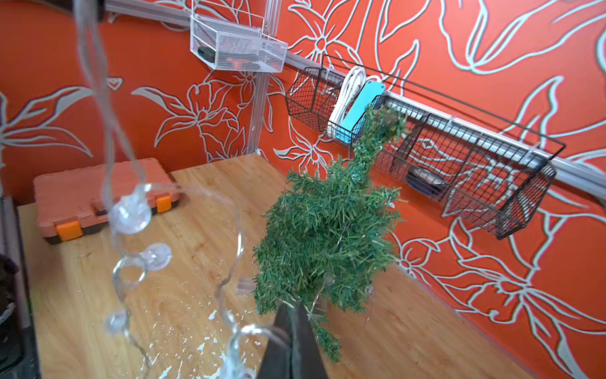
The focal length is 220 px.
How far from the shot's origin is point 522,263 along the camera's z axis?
1.741 ft

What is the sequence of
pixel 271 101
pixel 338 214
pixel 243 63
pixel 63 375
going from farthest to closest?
pixel 271 101, pixel 243 63, pixel 63 375, pixel 338 214

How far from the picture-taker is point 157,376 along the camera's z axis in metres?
0.348

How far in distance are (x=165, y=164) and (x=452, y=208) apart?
894mm

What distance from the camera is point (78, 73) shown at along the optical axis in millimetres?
497

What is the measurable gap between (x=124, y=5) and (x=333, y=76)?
1.765ft

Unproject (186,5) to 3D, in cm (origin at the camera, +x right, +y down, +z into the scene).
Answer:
(-31.4, -46.3, 58.4)

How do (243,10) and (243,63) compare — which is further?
(243,10)

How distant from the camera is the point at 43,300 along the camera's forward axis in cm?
37.6

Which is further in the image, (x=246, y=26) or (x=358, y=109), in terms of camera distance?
(x=246, y=26)

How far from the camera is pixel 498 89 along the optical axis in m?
0.475

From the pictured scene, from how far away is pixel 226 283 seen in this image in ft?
1.626

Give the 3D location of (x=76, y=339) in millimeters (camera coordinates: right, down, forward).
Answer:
(-373, 230, 352)

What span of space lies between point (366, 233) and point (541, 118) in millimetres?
447

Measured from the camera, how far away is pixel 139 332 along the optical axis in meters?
0.384

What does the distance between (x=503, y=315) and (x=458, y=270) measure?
0.125 metres

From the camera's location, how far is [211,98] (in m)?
0.777

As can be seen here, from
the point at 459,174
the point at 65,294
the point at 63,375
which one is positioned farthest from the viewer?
the point at 459,174

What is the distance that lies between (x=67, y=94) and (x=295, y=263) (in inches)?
25.95

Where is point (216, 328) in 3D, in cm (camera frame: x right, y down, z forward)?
(-16.6, 24.8, 42.5)

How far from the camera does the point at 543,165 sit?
17.26 inches

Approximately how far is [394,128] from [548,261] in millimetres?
546

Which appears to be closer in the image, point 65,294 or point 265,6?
point 65,294
